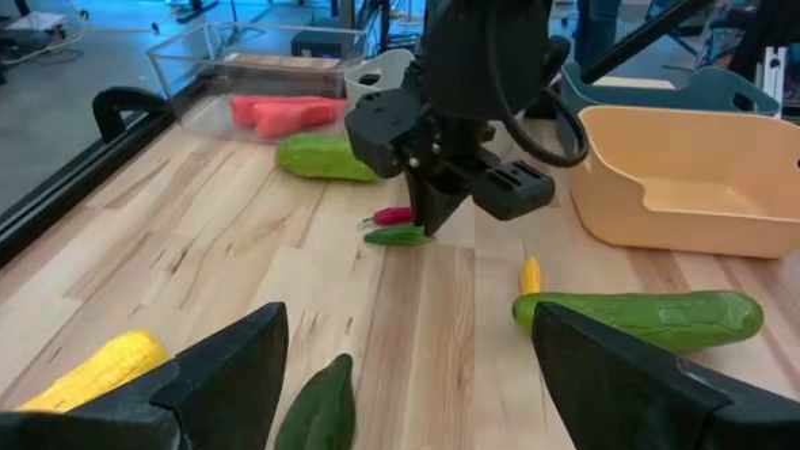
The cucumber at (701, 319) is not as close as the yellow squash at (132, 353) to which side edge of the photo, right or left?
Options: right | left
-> left
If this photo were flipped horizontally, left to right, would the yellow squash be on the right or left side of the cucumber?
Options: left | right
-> right
